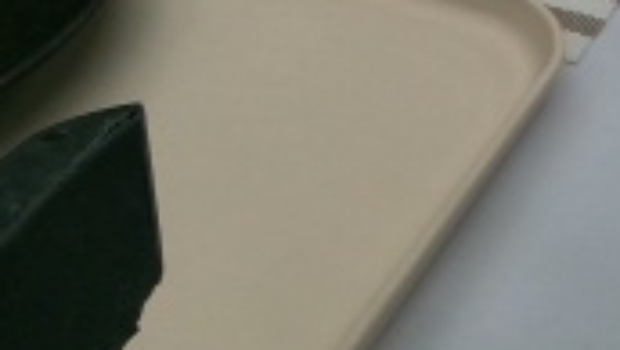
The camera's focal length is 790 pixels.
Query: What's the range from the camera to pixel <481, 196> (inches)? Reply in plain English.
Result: The estimated depth of pixel <481, 196> from the camera is 7.5 inches.
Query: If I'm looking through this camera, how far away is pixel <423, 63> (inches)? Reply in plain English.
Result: From the lens, pixel <423, 63> is about 8.9 inches away.
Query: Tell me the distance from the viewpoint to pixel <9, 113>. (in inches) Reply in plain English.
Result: Pixel <9, 113> is at a depth of 9.1 inches.
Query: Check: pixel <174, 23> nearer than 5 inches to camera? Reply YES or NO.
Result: NO.
